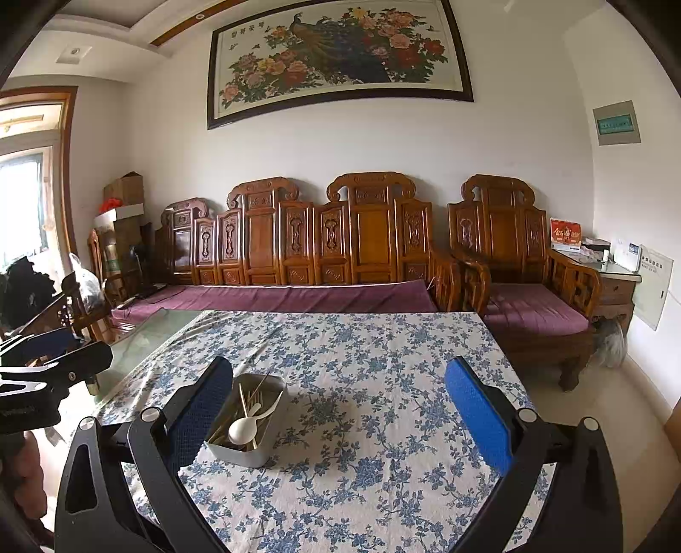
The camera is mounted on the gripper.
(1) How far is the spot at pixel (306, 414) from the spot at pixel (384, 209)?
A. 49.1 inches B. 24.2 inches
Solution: A. 49.1 inches
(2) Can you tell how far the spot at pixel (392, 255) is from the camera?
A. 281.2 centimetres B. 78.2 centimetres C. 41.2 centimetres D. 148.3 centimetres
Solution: D. 148.3 centimetres
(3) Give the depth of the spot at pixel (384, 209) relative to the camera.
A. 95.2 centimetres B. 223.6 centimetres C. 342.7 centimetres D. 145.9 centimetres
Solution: D. 145.9 centimetres
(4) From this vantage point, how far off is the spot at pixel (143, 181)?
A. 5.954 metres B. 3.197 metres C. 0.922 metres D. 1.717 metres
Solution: D. 1.717 metres
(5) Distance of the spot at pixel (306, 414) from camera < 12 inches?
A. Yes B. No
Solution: B. No
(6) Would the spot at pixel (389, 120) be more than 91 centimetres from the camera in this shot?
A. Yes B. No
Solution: A. Yes
